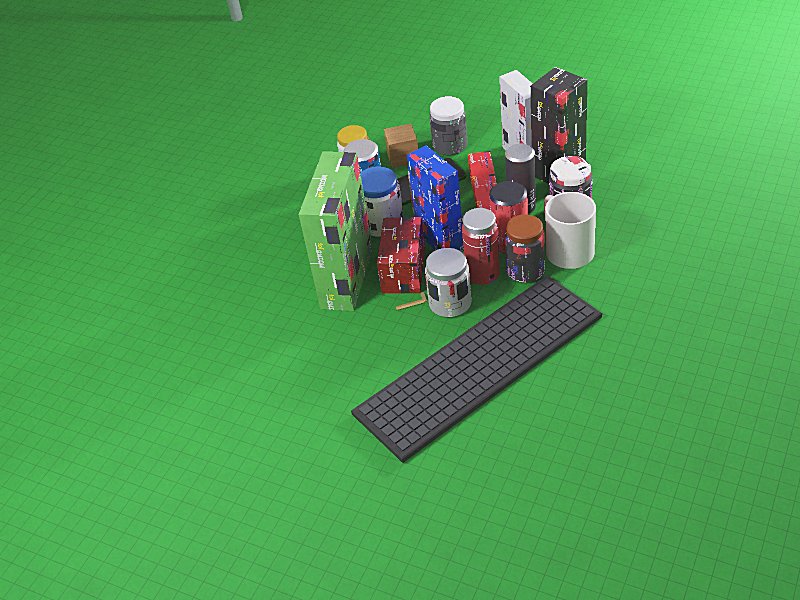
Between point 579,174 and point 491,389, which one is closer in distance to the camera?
point 491,389

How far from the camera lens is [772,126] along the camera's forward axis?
211.0 centimetres

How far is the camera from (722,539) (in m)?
1.489

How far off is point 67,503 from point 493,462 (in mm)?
657

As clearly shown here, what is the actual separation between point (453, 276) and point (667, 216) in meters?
0.458

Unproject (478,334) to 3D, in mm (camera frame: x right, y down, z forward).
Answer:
(131, 57, 1783)

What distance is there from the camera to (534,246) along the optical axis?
1.815 meters

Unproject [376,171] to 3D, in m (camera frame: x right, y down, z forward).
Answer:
(-0.043, -0.236, 1.968)

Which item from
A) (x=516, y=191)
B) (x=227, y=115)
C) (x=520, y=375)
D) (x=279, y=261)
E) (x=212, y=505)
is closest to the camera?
(x=212, y=505)

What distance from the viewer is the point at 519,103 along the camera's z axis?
6.568 feet

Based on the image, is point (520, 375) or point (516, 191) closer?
point (520, 375)

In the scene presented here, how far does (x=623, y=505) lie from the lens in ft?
5.064

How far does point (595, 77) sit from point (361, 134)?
564 millimetres

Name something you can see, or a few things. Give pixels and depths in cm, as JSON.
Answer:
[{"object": "jar", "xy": [448, 282], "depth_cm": 177.8}]

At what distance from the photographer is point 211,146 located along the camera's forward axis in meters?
2.261

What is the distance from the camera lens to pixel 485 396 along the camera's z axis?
1693 mm

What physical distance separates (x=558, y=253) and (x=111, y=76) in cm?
121.5

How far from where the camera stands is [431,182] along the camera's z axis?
1.835 metres
